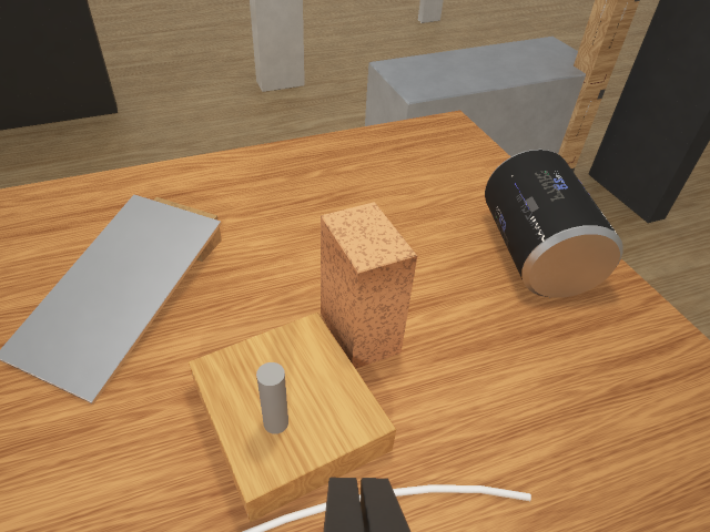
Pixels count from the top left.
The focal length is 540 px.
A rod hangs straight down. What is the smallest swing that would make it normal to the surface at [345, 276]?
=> 90°.
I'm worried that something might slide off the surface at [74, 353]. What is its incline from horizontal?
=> 11°.
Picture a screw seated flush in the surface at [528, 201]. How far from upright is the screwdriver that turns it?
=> 43°.
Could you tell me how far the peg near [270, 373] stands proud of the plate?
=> 2.0 inches.
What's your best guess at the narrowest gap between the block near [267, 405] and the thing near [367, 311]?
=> 0.3 inches.
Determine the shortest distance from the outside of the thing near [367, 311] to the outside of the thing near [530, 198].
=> 4.2 inches.
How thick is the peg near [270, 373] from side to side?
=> 0.6 inches.
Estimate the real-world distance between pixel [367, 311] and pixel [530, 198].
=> 6.8 inches.
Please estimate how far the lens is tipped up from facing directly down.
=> 46°.
